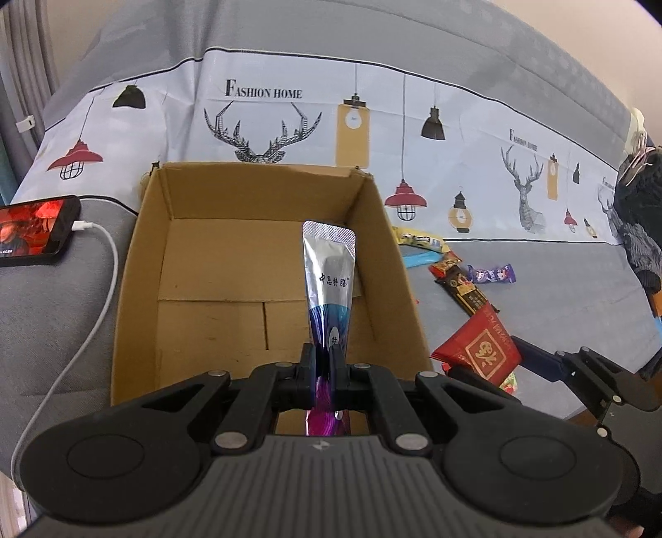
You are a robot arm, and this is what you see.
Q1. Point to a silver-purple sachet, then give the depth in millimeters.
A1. (328, 282), 165 mm

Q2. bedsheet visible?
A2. Yes

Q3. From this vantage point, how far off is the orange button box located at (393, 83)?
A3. I don't see any orange button box in this image.

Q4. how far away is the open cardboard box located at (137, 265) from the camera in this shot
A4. 273 mm from the camera.

